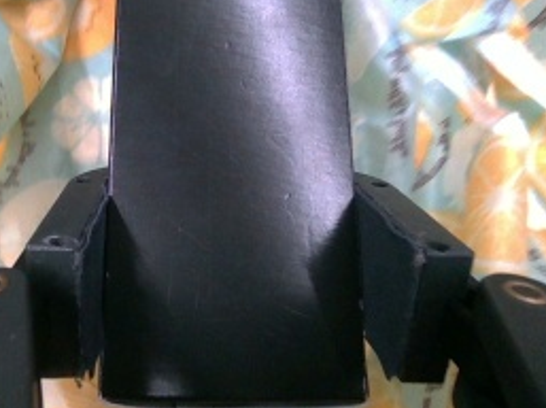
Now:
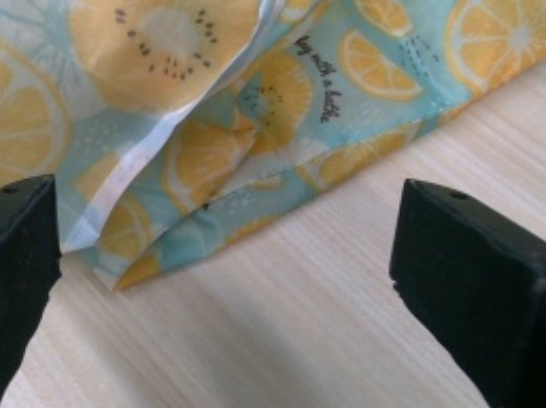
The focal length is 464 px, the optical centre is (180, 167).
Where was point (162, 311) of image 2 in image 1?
out of view
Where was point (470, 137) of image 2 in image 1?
out of view
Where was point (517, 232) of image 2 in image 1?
on the gripper
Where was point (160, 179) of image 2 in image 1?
out of view
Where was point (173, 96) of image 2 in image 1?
out of view
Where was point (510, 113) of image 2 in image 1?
out of view
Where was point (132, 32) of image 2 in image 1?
out of view
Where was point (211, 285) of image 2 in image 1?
out of view
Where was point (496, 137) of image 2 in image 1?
out of view
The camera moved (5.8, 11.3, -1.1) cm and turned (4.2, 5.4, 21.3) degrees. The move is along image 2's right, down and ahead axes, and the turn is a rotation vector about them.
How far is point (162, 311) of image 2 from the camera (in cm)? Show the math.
Same point in image 1: out of view, so can't triangulate
Depth ≈ 14.7 cm
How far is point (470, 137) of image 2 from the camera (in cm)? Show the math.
Same point in image 1: out of view, so can't triangulate
Depth ≈ 16.8 cm
